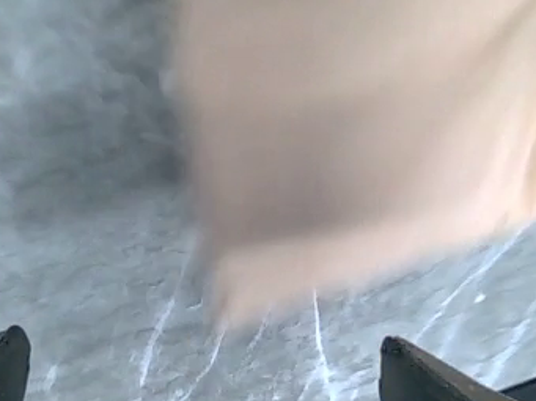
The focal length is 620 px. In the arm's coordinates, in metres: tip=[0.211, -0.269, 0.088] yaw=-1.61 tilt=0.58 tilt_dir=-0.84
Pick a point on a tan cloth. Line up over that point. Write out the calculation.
Tan cloth: at (404, 88)
Going straight down, the gripper lands at: (114, 230)
Gap right in the image ≈ 0.113 m
Gap up in the image ≈ 0.039 m
Image right, in the arm's axes = (cos(yaw), sin(yaw)) = (cos(-1.61), sin(-1.61)) = (-0.039, -0.999)
Image up, in the arm's axes = (-sin(yaw), cos(yaw)) = (0.999, -0.039)
Move = gap right × image right + gap up × image up = 0.113 × (-0.039, -0.999) + 0.039 × (0.999, -0.039) = (0.035, -0.114) m
New position = tip + move = (0.211, -0.269) + (0.035, -0.114) = (0.246, -0.383) m
Distance to move = √(0.035² + (-0.114)²) = 0.119 m
Lined up before moving (within 0.02 m)? 0.119 ≥ 0.02, so no
